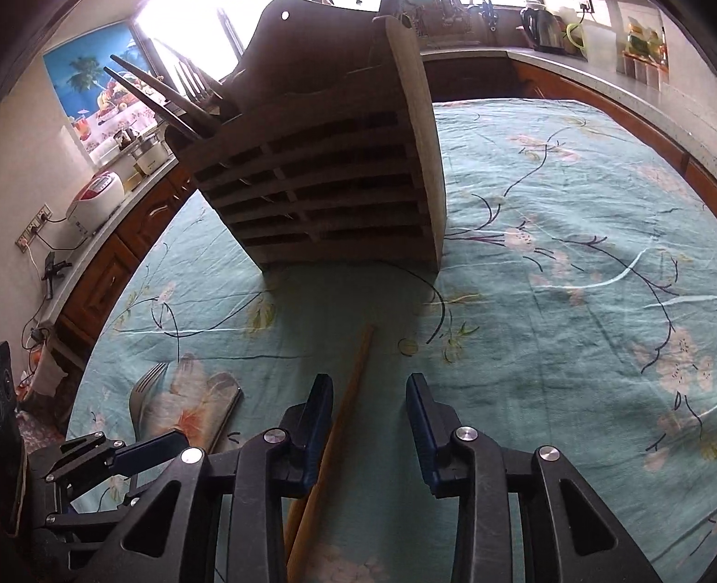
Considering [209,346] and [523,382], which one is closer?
[523,382]

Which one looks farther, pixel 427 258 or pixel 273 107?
pixel 427 258

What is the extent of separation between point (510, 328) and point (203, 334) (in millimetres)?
198

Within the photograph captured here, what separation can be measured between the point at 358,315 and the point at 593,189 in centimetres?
20.6

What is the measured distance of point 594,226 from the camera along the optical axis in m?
0.13

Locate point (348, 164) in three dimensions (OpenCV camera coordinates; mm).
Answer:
(-5, -56, 116)

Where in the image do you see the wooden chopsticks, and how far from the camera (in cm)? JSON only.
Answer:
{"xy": [347, 399], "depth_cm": 12.1}

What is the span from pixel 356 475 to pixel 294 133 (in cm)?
14.9

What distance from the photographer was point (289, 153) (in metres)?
0.12

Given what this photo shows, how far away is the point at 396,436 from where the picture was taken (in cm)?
10.5

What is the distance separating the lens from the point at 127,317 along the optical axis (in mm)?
258

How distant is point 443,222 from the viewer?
16.5 centimetres

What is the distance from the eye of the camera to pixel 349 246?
16.0 centimetres

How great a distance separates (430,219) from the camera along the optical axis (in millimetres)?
128

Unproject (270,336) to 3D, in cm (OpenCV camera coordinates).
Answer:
(-5.3, 2.6, 16.2)

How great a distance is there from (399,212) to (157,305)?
0.849ft

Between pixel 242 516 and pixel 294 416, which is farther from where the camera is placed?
pixel 294 416

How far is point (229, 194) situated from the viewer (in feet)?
0.49

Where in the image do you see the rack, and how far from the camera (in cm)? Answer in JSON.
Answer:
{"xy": [315, 187], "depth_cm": 13.2}
